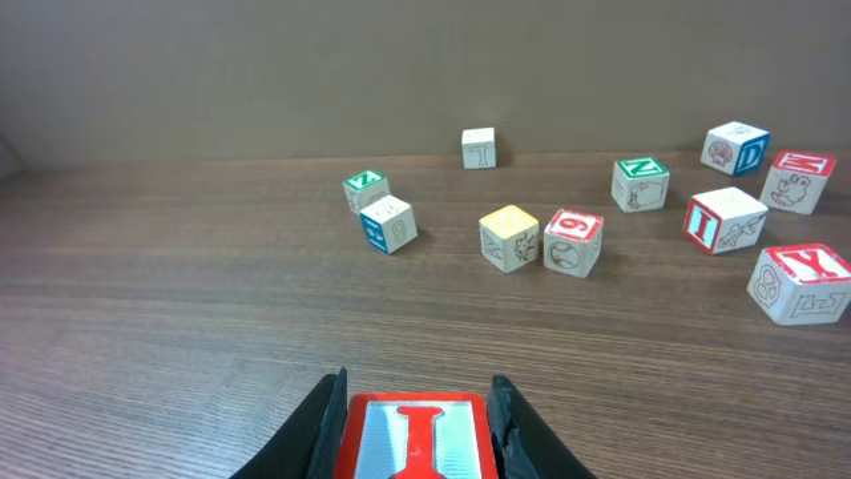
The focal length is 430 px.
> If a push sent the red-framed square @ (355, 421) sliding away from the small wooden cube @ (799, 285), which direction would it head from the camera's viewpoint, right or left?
left
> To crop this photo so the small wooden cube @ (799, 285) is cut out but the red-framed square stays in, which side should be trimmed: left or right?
right
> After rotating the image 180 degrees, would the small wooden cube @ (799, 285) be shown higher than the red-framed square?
no
